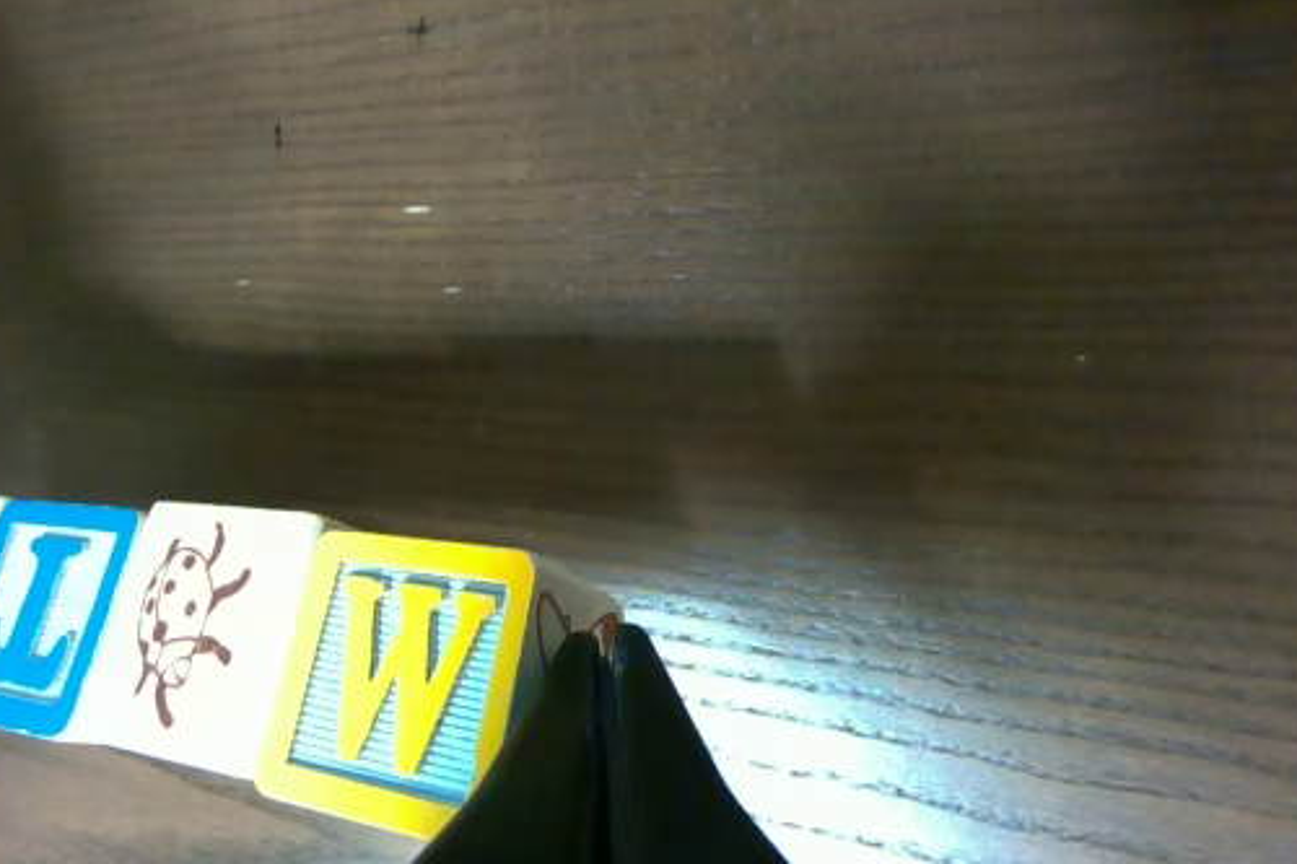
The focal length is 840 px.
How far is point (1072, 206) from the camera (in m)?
0.125
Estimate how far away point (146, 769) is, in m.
0.187
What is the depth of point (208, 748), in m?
0.097
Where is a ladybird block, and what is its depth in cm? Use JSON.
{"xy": [198, 634], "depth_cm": 10.3}
